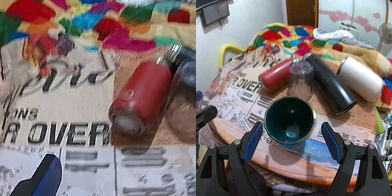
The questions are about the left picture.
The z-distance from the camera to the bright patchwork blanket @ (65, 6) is 834 mm.
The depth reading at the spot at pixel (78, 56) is 562 mm.
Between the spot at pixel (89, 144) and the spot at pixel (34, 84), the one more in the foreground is the spot at pixel (89, 144).
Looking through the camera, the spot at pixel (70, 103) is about 367 mm away.
